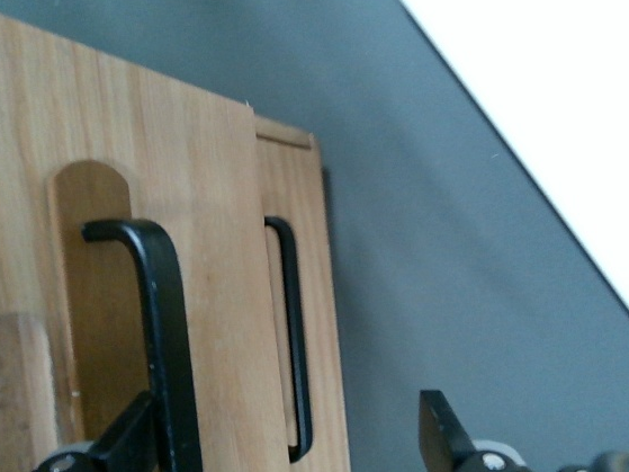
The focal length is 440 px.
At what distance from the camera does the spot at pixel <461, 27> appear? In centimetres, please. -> 34.6 cm
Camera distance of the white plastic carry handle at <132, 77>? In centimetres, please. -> Not in frame
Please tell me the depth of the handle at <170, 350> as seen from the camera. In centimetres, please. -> 13.3 cm
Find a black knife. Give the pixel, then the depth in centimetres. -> No black knife in view
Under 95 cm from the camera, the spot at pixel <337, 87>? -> Yes
